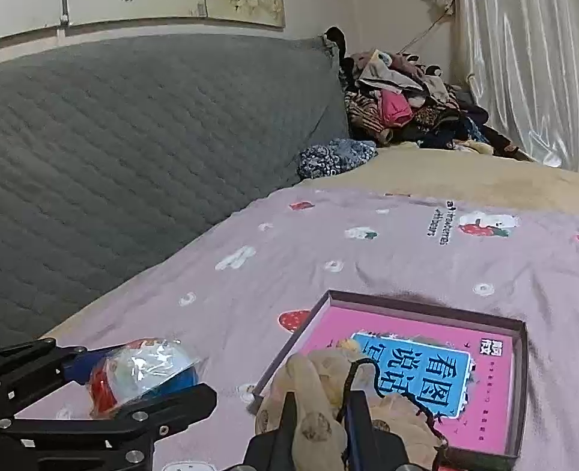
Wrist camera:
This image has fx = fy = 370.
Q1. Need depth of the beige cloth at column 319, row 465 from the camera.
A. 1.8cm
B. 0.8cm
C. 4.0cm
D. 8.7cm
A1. D. 8.7cm

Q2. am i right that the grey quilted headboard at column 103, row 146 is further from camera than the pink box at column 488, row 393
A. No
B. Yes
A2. B. Yes

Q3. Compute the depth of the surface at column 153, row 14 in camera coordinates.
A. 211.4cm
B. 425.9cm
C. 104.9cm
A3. C. 104.9cm

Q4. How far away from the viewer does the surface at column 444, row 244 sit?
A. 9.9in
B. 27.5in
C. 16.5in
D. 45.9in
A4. B. 27.5in

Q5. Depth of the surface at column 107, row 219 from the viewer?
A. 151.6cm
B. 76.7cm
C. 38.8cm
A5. B. 76.7cm

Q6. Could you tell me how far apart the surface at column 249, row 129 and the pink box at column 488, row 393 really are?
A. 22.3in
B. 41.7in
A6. B. 41.7in

